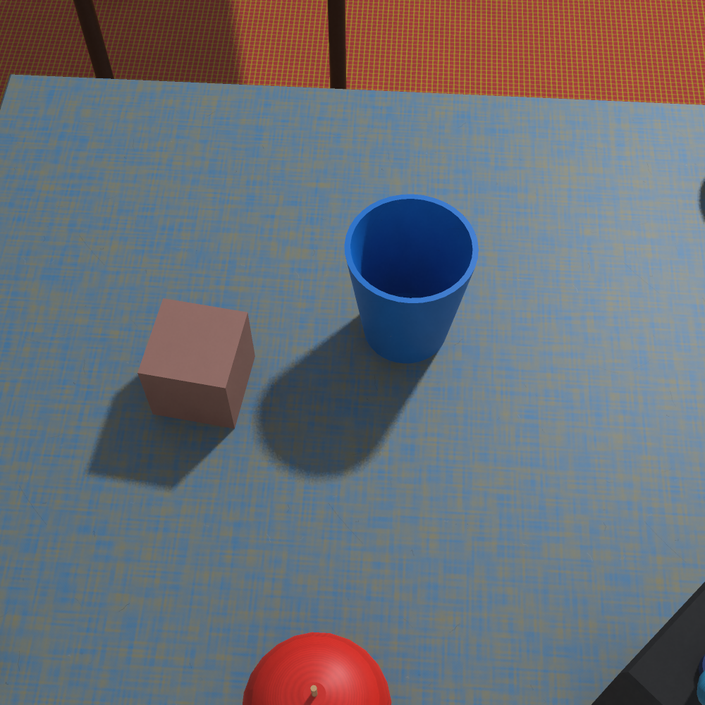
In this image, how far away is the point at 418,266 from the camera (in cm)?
57.9

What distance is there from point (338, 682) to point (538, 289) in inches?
10.51

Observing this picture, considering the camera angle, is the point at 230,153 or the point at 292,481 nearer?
the point at 292,481

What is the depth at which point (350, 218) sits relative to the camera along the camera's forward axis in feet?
2.067

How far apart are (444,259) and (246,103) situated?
0.199 metres

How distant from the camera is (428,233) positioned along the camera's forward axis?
557 millimetres

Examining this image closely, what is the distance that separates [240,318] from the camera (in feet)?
1.773

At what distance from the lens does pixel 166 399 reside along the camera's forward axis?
21.43 inches

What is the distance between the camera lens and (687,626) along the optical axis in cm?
40.4

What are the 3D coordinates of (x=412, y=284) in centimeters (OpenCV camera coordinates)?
(3.4, -3.8, 59.1)

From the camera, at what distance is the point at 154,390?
0.538 meters

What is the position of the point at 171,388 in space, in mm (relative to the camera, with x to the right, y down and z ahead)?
(-92, 18, 532)

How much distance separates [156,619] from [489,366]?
221 mm

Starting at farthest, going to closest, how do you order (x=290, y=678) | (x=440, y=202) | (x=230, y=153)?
(x=230, y=153), (x=440, y=202), (x=290, y=678)

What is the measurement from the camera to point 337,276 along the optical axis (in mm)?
609

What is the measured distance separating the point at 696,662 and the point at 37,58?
1816mm

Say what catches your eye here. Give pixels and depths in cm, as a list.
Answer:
- block (197,363): 52.7 cm

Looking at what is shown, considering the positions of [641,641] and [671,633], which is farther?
[641,641]
